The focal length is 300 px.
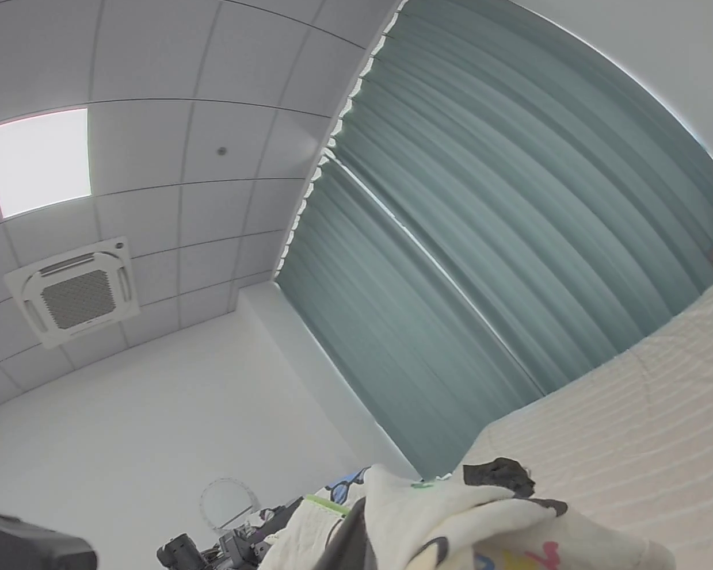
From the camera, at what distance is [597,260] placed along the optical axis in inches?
53.01

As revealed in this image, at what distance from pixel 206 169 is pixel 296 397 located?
2.29m

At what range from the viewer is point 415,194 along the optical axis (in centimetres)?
207.7

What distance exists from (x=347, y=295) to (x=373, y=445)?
153.1cm

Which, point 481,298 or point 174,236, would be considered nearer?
point 481,298

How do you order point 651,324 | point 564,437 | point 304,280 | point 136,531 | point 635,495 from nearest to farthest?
1. point 635,495
2. point 564,437
3. point 651,324
4. point 136,531
5. point 304,280

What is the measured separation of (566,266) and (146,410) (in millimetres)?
3575

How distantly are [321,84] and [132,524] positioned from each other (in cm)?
379.4

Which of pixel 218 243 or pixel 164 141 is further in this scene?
pixel 218 243

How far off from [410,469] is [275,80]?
3534 millimetres

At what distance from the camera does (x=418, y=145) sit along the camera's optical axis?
1.98 m

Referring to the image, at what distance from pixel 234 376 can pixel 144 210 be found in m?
1.86

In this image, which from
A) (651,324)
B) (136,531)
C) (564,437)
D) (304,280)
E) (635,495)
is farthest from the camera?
(304,280)

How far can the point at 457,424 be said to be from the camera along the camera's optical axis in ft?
7.28

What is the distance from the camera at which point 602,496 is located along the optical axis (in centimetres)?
46.4

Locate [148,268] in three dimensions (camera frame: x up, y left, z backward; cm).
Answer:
(19.5, 173.9, -225.2)

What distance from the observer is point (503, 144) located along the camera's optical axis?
1.59 m

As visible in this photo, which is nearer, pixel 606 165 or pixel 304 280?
pixel 606 165

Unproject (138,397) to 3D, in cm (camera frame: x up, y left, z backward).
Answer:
(-99.2, 215.0, -239.6)

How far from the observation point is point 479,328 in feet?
6.33

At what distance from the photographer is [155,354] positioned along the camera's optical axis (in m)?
2.75

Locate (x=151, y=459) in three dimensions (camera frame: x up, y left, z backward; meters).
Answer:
(-1.459, 1.893, -2.077)

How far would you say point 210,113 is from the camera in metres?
1.73
